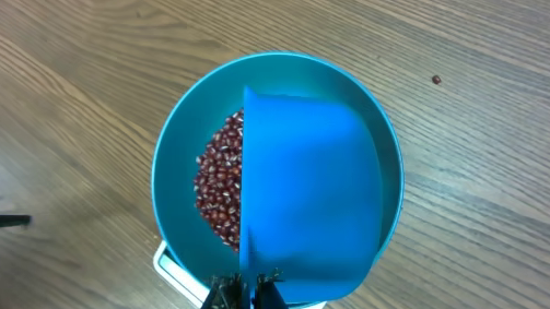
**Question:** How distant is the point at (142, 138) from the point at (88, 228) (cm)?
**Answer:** Close to 11.8 centimeters.

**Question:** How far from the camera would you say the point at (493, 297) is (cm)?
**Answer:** Somewhere near 27.8 centimeters.

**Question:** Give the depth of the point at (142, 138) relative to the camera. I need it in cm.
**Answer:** The camera is 37.0 centimeters from the point at (142, 138).

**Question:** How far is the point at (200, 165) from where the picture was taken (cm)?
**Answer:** I'd say 27.9 centimeters.

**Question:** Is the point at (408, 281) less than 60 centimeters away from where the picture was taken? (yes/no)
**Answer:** Yes.

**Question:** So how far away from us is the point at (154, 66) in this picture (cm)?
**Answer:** That's 37.7 centimeters.

